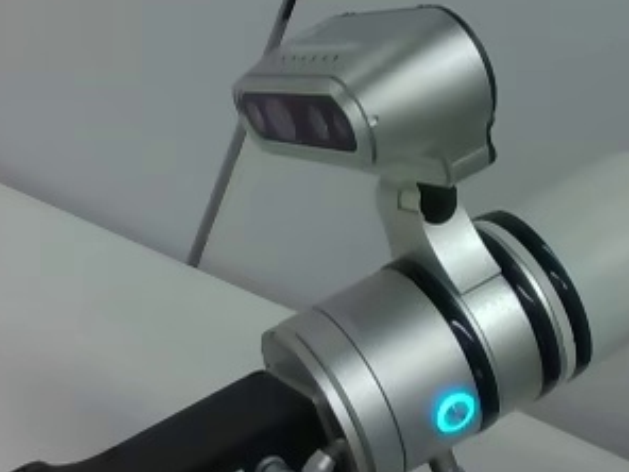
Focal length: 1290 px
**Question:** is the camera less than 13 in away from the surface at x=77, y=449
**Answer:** nope

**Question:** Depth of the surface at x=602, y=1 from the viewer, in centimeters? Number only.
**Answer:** 71.0

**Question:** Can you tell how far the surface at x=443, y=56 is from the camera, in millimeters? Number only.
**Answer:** 380

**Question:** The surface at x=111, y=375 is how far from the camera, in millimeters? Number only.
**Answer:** 620

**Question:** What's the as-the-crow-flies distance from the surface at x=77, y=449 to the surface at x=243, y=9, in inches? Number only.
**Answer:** 11.9

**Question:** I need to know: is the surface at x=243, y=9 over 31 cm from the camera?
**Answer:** yep

